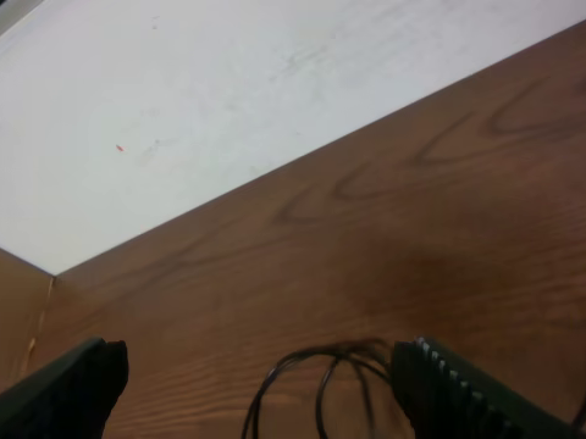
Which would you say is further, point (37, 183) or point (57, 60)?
point (37, 183)

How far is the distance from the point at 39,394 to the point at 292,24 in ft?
1.600

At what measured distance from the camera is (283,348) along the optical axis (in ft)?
1.511

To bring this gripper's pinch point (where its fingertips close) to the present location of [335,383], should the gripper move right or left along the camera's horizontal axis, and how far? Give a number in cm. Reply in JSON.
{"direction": "right", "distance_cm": 5.2}

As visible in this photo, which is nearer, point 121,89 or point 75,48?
point 75,48

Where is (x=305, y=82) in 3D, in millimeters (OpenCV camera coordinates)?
(16, -183, 532)

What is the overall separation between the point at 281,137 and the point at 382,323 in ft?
1.014

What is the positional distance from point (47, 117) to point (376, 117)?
464 mm

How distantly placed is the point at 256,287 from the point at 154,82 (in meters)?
0.300

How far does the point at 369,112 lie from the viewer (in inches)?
23.02

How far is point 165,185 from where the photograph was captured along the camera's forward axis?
0.637 m

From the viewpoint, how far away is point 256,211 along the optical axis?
60.7 cm

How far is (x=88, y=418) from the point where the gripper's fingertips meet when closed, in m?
0.039

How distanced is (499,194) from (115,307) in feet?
1.903

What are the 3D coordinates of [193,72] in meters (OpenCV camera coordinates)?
(-0.128, -0.188, 0.498)

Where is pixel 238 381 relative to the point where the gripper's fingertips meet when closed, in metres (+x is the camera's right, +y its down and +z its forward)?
(-0.056, 0.157, 0.368)

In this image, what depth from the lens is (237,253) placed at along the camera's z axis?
579 mm

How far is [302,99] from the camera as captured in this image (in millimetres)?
551

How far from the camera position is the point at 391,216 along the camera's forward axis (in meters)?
0.494

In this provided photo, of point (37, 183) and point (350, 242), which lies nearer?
point (350, 242)

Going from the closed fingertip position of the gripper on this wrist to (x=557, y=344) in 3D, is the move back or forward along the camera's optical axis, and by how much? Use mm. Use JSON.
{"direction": "forward", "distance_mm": 254}

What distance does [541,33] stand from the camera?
0.528m

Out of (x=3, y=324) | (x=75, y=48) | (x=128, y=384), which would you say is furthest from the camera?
(x=3, y=324)

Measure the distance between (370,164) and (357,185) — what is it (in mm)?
39

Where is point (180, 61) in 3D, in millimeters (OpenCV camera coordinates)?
(-141, -198, 484)

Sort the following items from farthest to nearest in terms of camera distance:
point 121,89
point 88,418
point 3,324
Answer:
point 3,324, point 121,89, point 88,418

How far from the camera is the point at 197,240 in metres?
0.635
